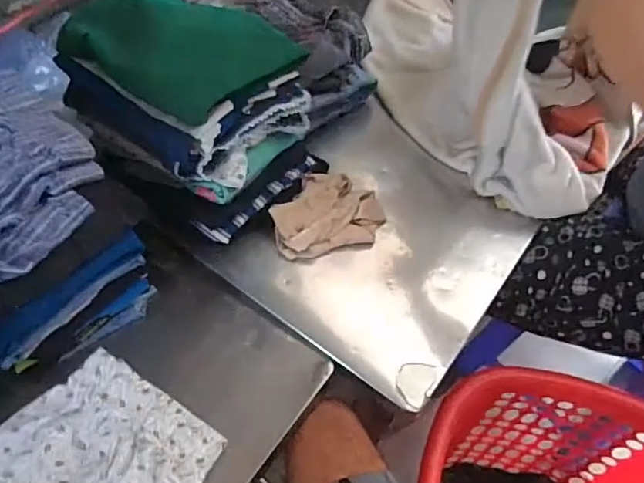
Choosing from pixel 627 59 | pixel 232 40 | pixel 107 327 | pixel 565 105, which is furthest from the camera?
pixel 565 105

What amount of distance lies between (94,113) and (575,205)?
0.645 m

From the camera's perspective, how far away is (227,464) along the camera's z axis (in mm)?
535

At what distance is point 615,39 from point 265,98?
1.194ft

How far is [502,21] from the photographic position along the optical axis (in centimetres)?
60.9

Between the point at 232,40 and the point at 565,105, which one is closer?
the point at 232,40

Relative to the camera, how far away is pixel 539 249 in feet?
2.379

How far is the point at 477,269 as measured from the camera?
689mm

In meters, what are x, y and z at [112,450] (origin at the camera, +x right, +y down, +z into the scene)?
(-0.216, 0.214, 0.519)

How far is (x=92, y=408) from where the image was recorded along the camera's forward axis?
533 millimetres

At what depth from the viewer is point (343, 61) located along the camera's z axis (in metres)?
0.772

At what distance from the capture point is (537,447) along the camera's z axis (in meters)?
0.893

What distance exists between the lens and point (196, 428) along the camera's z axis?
20.79 inches

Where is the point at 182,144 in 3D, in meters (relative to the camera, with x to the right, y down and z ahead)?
(-0.152, -0.105, 0.547)

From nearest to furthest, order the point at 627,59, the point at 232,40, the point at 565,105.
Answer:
the point at 627,59
the point at 232,40
the point at 565,105

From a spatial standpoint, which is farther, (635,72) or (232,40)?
(232,40)

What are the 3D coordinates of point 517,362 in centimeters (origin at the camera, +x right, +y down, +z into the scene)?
(45.2, 27.9, 119.2)

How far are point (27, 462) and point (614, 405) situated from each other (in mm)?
748

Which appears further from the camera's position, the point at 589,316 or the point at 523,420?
the point at 523,420

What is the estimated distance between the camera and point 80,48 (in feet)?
1.912

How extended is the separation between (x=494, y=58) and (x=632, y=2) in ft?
0.628

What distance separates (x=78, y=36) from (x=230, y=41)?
0.179m

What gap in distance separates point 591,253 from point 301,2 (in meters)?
0.599
